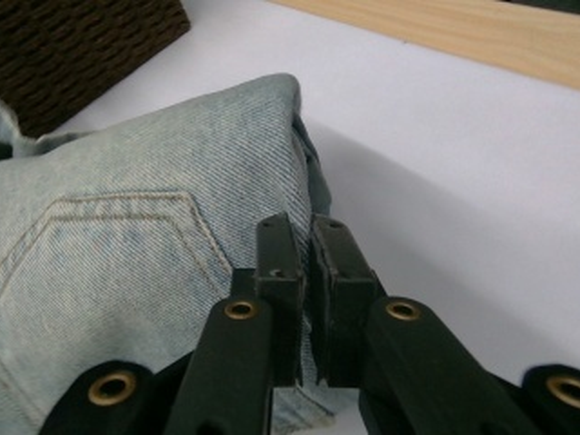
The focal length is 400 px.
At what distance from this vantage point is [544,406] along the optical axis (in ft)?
0.18

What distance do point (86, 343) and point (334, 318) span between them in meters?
0.07

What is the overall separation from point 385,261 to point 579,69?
199mm

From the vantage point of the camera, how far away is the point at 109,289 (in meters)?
0.10

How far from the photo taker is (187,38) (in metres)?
0.38

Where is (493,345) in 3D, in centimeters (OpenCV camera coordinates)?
(8.6, 5.4, 17.3)

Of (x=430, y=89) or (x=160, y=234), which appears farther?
(x=430, y=89)

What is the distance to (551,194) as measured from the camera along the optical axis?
8.10 inches

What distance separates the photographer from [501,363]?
169 millimetres

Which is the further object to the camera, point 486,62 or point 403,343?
point 486,62

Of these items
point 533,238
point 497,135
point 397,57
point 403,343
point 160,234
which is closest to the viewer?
point 403,343

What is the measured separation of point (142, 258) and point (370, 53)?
10.39 inches

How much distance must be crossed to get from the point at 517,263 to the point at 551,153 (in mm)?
71

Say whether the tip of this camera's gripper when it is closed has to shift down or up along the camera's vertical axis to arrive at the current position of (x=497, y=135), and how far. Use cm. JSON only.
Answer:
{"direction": "up", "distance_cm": 5.4}

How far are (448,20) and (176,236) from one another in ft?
1.09

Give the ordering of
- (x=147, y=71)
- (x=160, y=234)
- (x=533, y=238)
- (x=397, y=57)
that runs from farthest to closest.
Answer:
(x=147, y=71) → (x=397, y=57) → (x=533, y=238) → (x=160, y=234)

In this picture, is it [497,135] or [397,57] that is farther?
[397,57]

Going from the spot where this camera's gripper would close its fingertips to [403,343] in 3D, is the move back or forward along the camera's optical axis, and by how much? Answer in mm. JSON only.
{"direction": "back", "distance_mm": 51}

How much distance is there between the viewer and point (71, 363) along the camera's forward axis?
105mm

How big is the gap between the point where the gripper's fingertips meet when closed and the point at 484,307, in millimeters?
116

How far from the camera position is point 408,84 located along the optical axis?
10.74 inches

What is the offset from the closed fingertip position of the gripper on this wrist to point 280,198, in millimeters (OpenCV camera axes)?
(-2, -11, -14)

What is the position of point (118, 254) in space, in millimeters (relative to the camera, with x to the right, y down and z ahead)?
(-44, 10, 98)

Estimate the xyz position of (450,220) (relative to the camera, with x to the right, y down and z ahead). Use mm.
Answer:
(82, 1, 210)

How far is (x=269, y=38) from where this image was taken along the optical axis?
1.129 ft

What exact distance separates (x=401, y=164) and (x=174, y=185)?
170mm

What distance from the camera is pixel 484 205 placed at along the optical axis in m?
0.21
